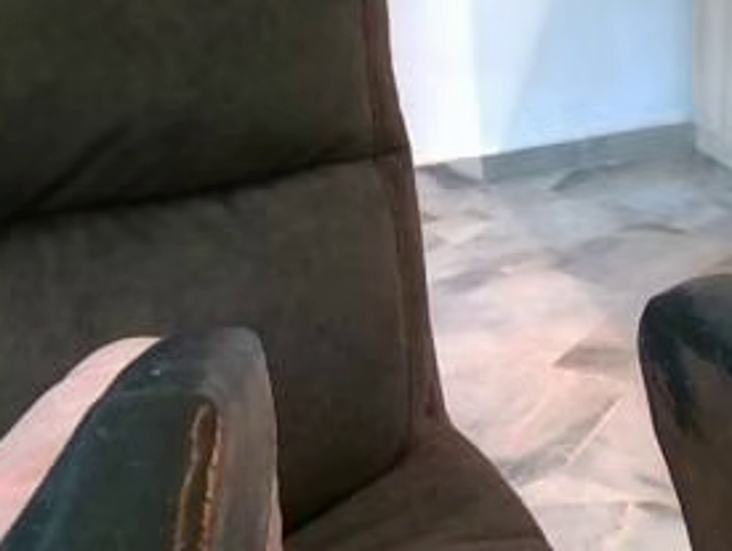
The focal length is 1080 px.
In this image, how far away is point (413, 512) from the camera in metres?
0.60

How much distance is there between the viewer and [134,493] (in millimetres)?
63

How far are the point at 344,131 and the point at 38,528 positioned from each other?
0.57m

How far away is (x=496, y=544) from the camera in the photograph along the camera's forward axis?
0.57 m

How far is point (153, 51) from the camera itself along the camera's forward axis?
562 millimetres

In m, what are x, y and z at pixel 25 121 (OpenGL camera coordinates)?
(-0.178, 0.080, -0.560)

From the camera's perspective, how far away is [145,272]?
0.59 meters

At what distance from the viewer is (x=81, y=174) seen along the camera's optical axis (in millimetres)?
579

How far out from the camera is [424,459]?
0.65 meters

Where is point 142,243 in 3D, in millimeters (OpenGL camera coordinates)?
(-124, 18, -591)

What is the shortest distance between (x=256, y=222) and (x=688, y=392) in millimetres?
522

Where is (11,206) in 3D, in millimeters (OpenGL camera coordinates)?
(-194, 38, -583)

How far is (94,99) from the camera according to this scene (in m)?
0.56

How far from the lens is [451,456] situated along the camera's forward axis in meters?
0.66
